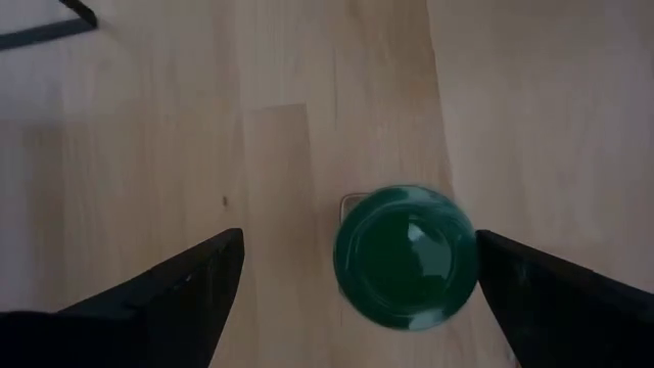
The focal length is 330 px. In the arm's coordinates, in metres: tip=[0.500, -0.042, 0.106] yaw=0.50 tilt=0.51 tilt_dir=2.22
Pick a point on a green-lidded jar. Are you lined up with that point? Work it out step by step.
Green-lidded jar: pixel (405, 248)
Where the gripper would land: (359, 245)
Error right in the picture: about 0.013 m
Error up in the picture: about 0.000 m
Picture right, in the arm's axes = (cos(yaw), sin(yaw)) = (cos(0.50), sin(0.50)) = (0.878, 0.479)
Picture up, in the arm's axes = (-sin(yaw), cos(yaw)) = (-0.479, 0.878)
Move = error right * picture right + error up * picture up = 0.013 * (0.878, 0.479) + 0.000 * (-0.479, 0.878) = (0.011, 0.006) m
Target = tip + move = (0.500, -0.042) + (0.011, 0.006) = (0.511, -0.036) m
Length of the move = sqrt(0.011^2 + 0.006^2) = 0.013 m
Lined up (within 0.02 m)? 0.013 < 0.02, so yes
